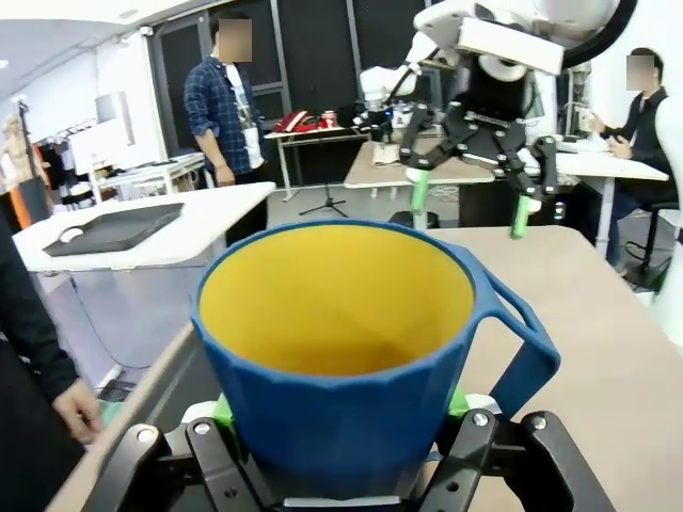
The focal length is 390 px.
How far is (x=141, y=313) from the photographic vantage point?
2.289 m

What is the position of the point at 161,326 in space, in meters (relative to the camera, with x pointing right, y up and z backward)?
(-1.067, -0.378, -2.120)

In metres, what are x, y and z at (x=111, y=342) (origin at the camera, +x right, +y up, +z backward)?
(-1.372, -0.475, -2.003)

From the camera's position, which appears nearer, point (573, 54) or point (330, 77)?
point (573, 54)

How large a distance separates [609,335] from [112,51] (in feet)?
18.658

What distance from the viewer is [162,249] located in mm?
793

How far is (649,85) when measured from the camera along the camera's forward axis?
147.1 centimetres

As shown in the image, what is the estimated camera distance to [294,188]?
182.65 inches

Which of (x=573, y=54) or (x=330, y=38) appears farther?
(x=330, y=38)

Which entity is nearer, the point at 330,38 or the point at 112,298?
the point at 112,298

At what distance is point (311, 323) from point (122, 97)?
5500mm

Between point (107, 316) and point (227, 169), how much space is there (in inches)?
53.83

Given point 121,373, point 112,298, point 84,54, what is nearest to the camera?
point 121,373

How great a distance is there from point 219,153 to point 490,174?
1.338 metres

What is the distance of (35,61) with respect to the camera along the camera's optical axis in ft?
11.259

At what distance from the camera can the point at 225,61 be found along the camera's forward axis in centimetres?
182.0

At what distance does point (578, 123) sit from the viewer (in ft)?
12.540

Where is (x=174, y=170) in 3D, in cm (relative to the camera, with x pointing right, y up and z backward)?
(-167.3, 94.0, -357.4)

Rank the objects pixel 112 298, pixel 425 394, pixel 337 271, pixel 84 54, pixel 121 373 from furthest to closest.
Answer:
1. pixel 84 54
2. pixel 112 298
3. pixel 121 373
4. pixel 337 271
5. pixel 425 394

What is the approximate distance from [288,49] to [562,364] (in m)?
4.612

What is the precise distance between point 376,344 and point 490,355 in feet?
0.873

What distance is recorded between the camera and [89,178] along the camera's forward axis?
338.3 centimetres

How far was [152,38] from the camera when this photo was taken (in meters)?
3.991
